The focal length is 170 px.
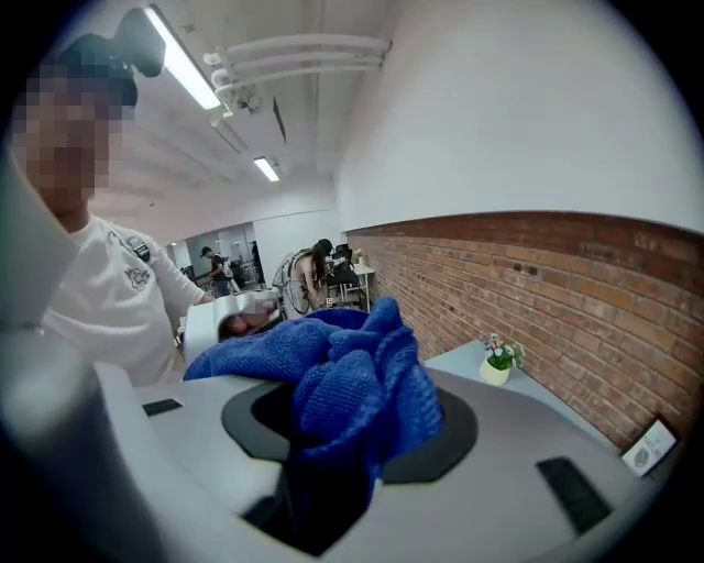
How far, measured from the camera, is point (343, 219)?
144.17 inches

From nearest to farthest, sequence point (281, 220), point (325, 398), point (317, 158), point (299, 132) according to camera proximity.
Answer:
1. point (325, 398)
2. point (299, 132)
3. point (317, 158)
4. point (281, 220)

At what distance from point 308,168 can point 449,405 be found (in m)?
5.22

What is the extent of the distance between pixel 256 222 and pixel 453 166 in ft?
16.09

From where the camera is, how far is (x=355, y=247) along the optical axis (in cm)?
361.5

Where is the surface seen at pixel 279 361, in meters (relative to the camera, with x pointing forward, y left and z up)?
(0.076, 0.037, -0.042)

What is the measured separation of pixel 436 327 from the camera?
1.18 meters

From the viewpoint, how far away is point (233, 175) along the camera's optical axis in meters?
3.40

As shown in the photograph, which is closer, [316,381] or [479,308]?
[316,381]

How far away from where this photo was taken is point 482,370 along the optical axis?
0.55 m

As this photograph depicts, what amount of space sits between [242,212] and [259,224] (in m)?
0.61

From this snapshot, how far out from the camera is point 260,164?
94.40 inches

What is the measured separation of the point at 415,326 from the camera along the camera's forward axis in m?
1.52

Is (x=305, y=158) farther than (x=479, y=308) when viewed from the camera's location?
Yes

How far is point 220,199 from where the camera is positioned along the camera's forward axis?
374.9 centimetres

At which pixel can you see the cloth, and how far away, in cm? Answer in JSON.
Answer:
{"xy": [358, 378], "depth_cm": 6.9}

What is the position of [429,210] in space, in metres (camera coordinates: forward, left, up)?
(0.850, -0.442, 0.391)

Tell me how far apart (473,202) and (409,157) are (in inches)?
22.96
